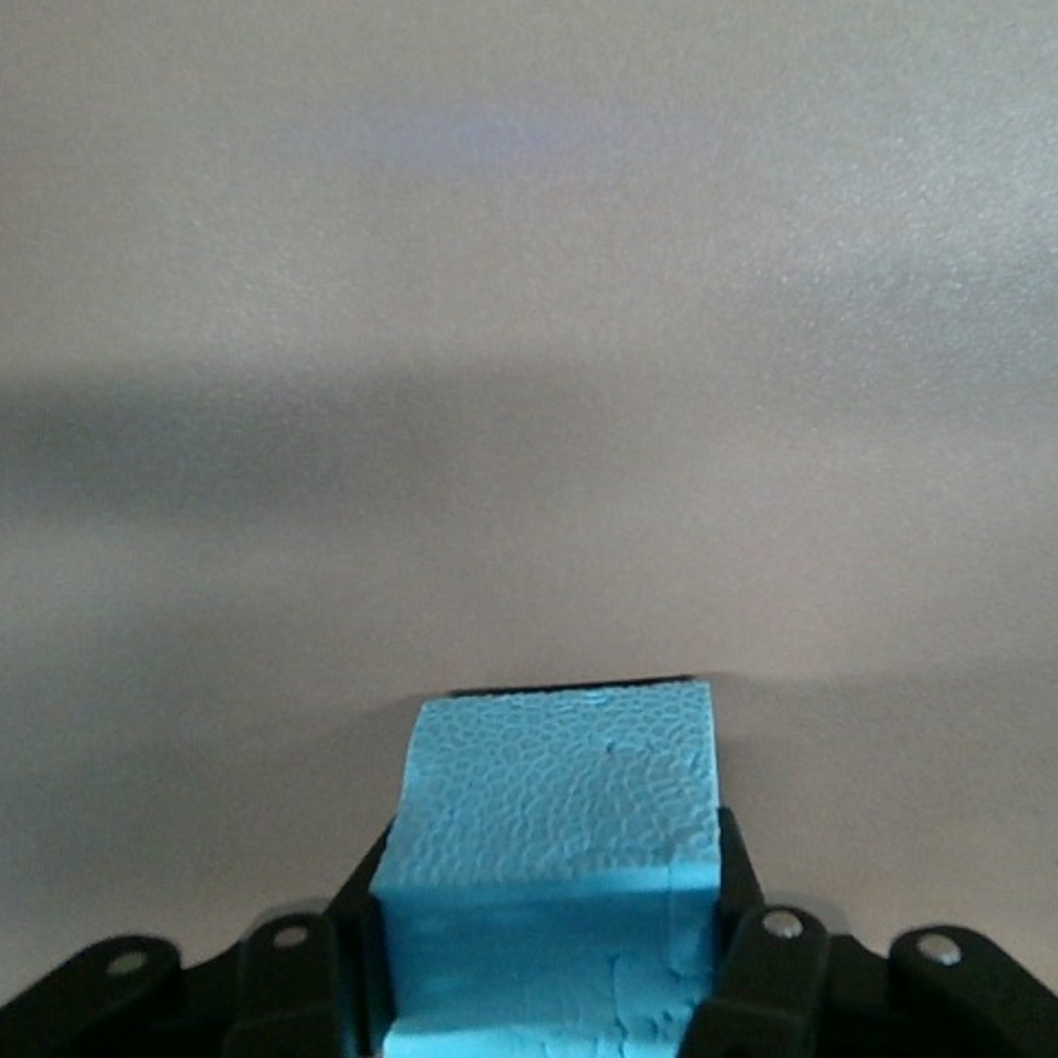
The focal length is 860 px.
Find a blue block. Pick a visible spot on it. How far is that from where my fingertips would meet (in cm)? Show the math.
Where the fingertips would meet: pixel (564, 843), depth ≈ 16.4 cm
Blue block: pixel (549, 876), depth ≈ 12.7 cm
Forward = object depth - fingertip depth = 12.7 - 16.4 = -3.7 cm
Right of the fingertips ≈ 0.0 cm
Down from the fingertips ≈ -0.9 cm
Distance = √(forward² + right² + down²) = √((-3.7)² + 0.0² + (-0.9)²) = 3.8 cm
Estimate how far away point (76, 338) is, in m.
0.171
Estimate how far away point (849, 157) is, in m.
0.158
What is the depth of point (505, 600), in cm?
18.1
